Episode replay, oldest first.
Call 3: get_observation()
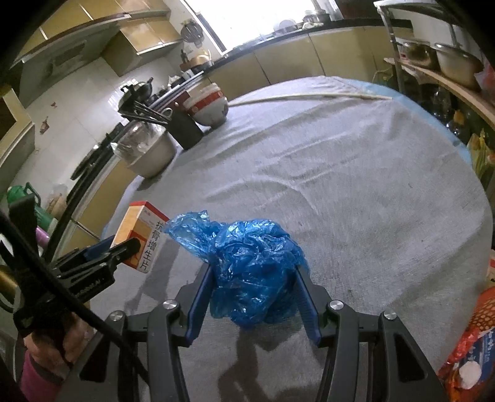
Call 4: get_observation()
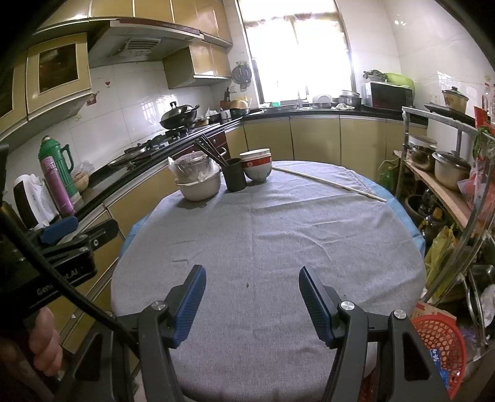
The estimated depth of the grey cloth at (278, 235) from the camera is 440 mm.
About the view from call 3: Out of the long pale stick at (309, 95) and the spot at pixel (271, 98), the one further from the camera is the spot at pixel (271, 98).
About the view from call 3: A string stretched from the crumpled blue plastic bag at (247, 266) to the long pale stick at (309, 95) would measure 429 mm.
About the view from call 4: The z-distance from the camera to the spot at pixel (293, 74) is 1650 mm.
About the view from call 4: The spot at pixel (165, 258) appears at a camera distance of 441 mm.
